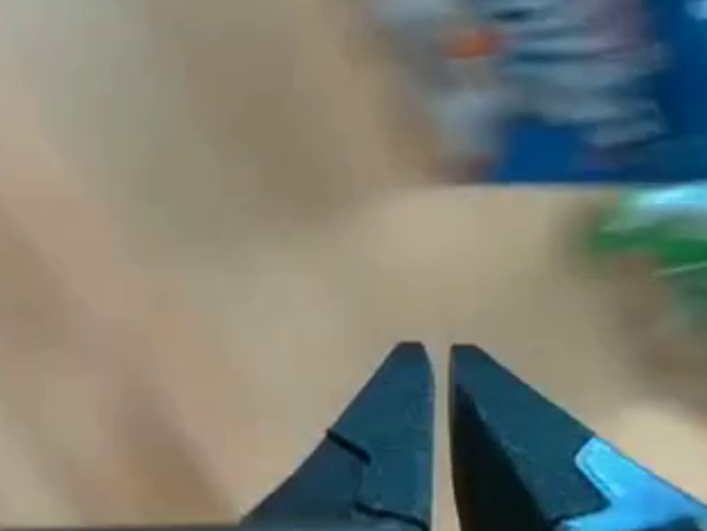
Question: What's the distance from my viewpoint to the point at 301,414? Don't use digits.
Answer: twenty-two centimetres

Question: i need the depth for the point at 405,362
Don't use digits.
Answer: ten centimetres

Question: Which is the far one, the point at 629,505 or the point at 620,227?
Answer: the point at 620,227

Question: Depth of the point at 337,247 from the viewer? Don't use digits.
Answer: twenty-two centimetres

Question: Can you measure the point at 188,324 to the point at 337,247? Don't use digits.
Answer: five centimetres

